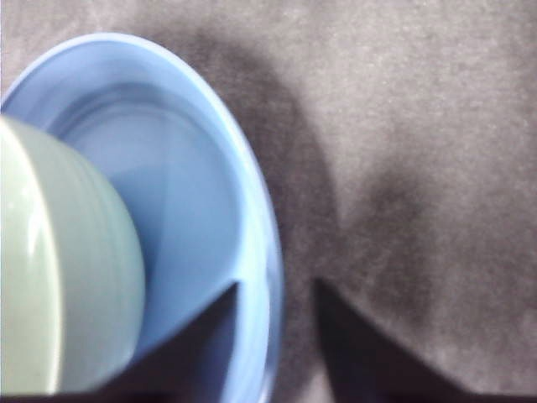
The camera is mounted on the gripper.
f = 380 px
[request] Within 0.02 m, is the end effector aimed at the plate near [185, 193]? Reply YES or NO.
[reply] NO.
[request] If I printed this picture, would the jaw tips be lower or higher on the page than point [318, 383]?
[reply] Higher.
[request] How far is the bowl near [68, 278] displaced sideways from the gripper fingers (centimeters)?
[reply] Left: 5.8 cm.
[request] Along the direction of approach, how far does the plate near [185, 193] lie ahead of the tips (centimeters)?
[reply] ~4.7 cm.
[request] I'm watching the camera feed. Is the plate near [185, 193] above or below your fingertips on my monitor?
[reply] Above.
